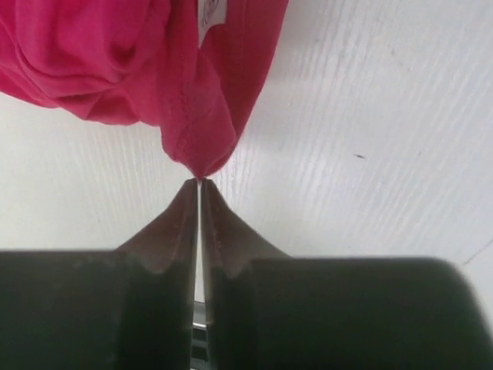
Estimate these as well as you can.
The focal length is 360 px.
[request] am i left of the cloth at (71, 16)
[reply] No
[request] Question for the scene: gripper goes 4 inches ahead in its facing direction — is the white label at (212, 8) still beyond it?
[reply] No
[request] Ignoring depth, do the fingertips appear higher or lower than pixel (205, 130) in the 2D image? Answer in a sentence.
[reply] The fingertips are lower in the 2D image.
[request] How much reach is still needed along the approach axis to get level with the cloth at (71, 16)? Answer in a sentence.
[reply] The forward distance from the fingertips along the tool axis to the cloth at (71, 16) is 36 millimeters.
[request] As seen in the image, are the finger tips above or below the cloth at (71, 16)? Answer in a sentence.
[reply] In the image, the finger tips are below the cloth at (71, 16).
